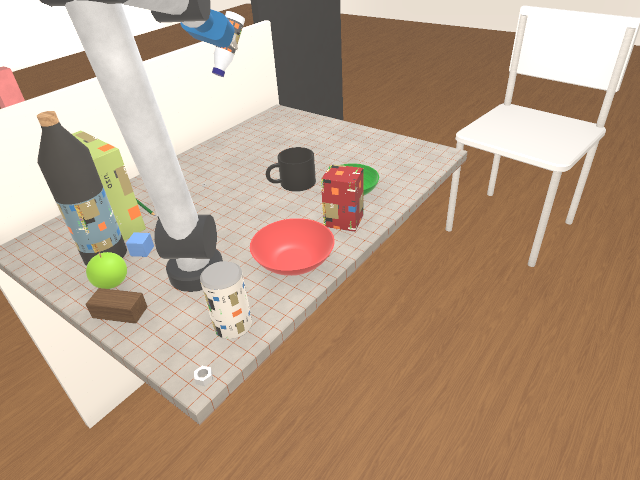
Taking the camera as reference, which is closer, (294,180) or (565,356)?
(294,180)

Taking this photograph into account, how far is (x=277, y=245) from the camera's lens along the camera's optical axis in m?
0.978

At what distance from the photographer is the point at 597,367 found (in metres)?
1.511

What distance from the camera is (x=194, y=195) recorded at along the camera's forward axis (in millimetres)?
1176

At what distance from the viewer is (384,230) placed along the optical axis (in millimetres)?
1017

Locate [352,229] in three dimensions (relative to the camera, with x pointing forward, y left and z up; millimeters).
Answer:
(1017, -70, 23)

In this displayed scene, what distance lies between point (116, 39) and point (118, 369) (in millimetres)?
1139

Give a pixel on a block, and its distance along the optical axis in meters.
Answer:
(116, 305), 0.824 meters

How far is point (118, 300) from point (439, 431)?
3.234ft

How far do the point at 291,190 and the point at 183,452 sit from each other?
0.821m

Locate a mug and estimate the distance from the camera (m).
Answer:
[294, 173], 1.134 m

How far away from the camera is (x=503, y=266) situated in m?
1.916

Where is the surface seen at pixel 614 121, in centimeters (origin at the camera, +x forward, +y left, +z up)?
(291.9, -181.2, 72.9)

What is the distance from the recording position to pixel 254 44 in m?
1.456

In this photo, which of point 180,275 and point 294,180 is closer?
point 180,275

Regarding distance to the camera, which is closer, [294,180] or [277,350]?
[294,180]

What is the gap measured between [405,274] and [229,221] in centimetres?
101.5

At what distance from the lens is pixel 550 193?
66.92 inches

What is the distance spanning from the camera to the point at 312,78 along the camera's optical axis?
250.9 centimetres
